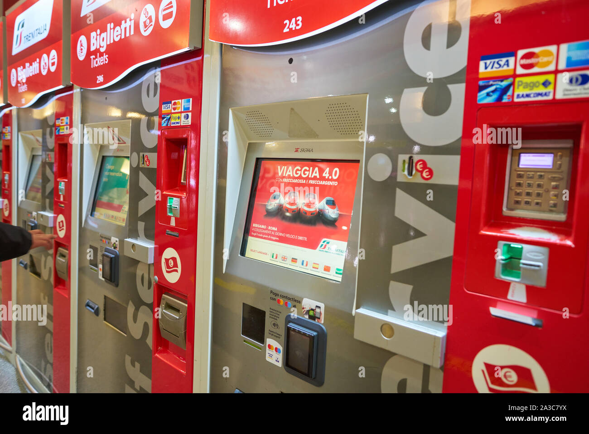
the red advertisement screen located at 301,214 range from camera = 1144 mm
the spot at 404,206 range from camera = 922 mm
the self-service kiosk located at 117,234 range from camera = 1600 mm
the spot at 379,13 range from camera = 941 mm
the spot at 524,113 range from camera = 798 mm
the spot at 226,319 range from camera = 1243 mm
